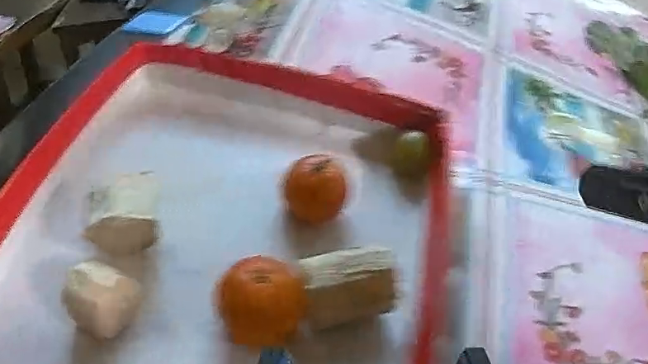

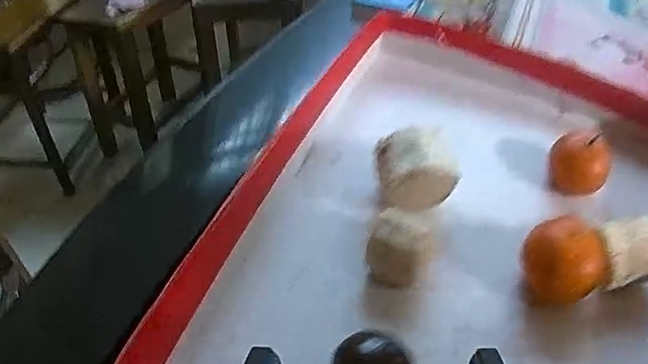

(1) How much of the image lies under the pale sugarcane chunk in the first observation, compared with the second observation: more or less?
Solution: less
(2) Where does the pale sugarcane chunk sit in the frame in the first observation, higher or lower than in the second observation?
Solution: lower
